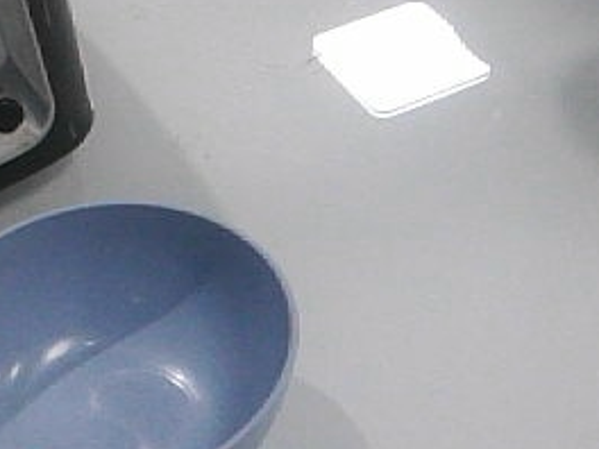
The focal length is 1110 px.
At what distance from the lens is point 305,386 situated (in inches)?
17.00

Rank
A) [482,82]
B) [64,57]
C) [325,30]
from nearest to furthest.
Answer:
[64,57] < [482,82] < [325,30]

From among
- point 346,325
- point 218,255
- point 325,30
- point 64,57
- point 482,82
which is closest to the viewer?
point 218,255

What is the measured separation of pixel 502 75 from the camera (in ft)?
1.888

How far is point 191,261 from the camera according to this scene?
42.8 centimetres

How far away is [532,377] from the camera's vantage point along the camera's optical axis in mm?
431

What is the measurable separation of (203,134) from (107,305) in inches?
5.38

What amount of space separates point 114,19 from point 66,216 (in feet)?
0.749

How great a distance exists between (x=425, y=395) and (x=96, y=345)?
0.430 ft

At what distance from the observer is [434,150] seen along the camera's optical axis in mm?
534

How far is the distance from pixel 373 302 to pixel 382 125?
0.118 meters

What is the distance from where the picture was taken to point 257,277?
1.330ft

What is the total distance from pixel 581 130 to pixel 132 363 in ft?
0.813

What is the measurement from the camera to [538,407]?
0.420 metres

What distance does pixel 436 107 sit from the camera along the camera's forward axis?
55.8 cm

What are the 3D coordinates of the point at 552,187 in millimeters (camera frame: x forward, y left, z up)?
(513, -115, 17)

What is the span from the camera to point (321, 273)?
18.75 inches

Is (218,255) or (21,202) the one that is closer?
(218,255)

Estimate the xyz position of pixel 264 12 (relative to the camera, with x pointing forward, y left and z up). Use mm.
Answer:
(625, 20, 117)

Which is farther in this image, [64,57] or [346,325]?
[64,57]

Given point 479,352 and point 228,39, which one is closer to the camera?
point 479,352

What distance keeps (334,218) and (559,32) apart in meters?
0.185

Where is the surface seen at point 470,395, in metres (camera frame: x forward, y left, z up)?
(0.425, -0.066, -0.066)
